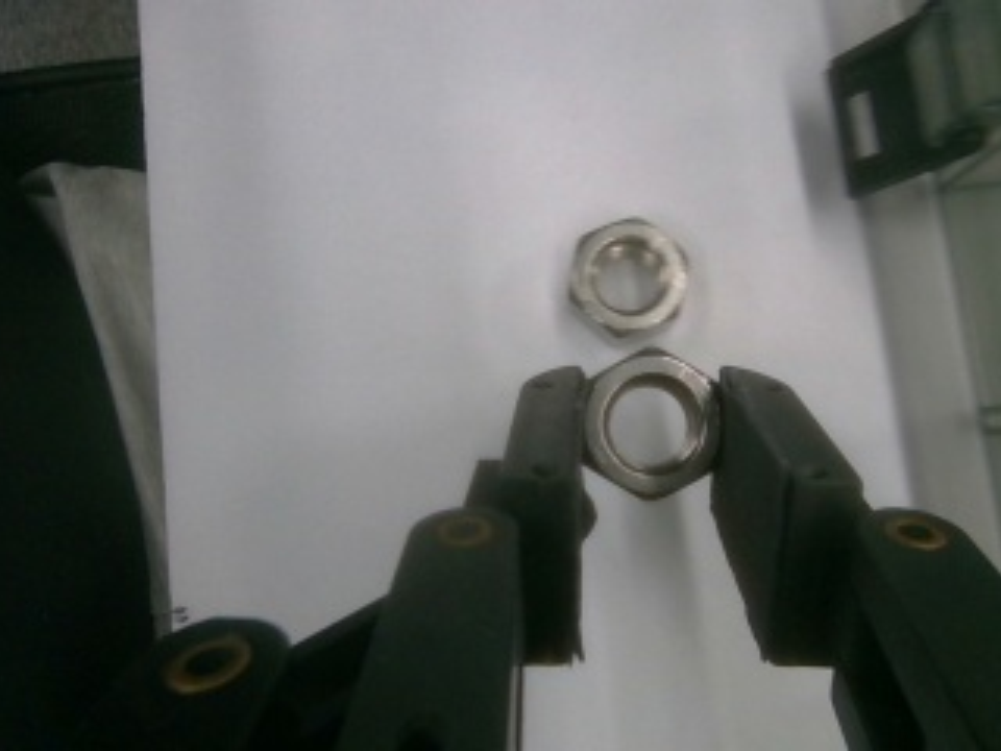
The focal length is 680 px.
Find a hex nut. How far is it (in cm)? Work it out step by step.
Position in the image: (649, 367)
Opposite edges: (652, 348), (652, 499)
Size in the image = 499 - 348 = 151 px
Real size: about 1.9 cm
Distance = focal length * real size / size in the image = 680 * 1.9 / 151 = 8.6 cm
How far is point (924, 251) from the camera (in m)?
0.137
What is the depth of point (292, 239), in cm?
13.8
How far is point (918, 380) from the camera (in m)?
0.134
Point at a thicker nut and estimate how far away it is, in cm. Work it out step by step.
Position in the image: (627, 239)
Opposite edges: (570, 278), (686, 278)
Size in the image = 686 - 570 = 116 px
Real size: about 2.1 cm
Distance = focal length * real size / size in the image = 680 * 2.1 / 116 = 12.3 cm
